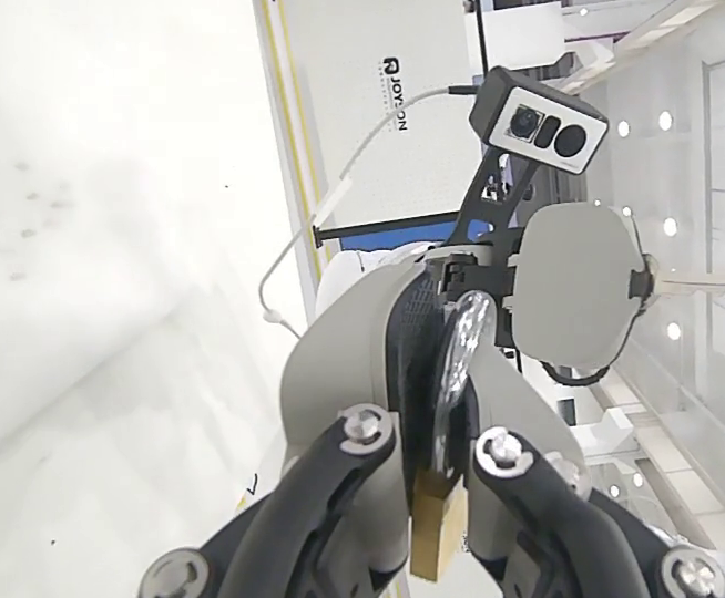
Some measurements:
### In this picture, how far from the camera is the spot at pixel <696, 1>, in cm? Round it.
Roughly 458 centimetres

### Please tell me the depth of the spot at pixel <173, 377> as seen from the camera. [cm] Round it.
Roughly 39 centimetres

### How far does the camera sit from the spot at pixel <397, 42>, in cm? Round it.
Roughly 274 centimetres

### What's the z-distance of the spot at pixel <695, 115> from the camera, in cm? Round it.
Roughly 536 centimetres

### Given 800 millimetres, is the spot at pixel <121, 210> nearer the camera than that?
Yes

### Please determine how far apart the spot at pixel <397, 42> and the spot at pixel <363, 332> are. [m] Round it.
Roughly 2.95 metres

